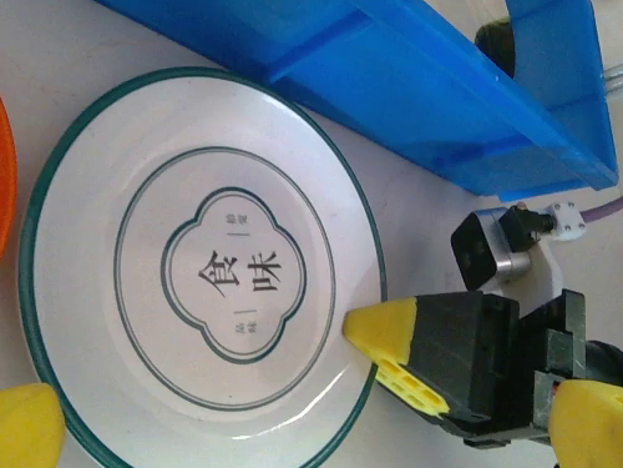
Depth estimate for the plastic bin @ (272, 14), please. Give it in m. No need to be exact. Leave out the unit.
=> 0.20
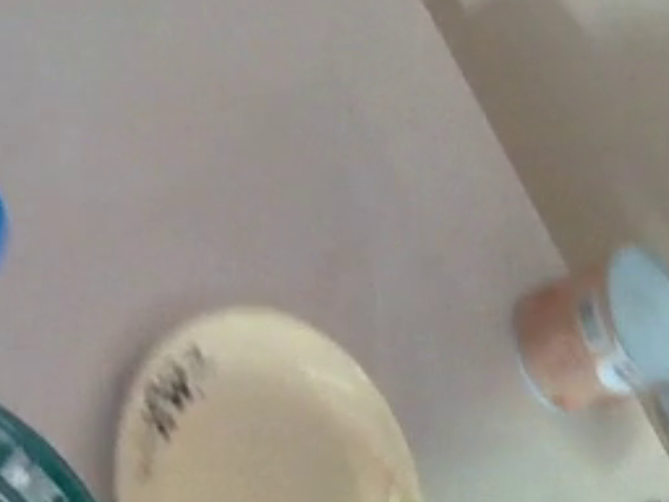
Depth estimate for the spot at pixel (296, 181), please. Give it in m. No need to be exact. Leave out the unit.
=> 0.50
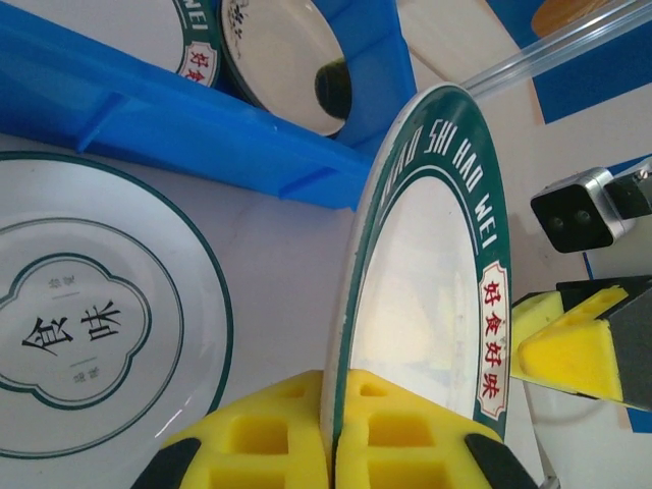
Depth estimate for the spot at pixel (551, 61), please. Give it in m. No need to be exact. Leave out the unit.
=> 0.72
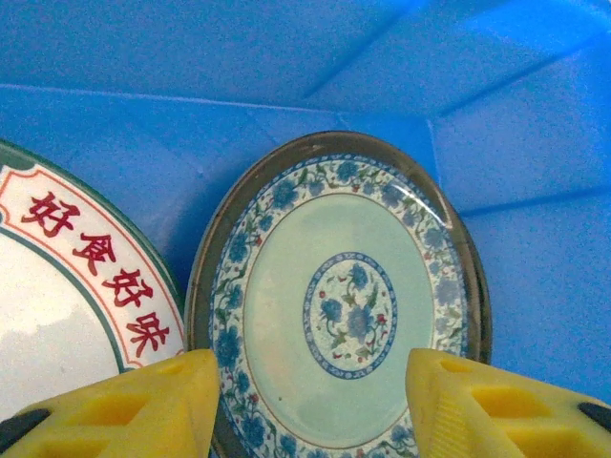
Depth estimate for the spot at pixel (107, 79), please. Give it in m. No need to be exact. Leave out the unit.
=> 0.12
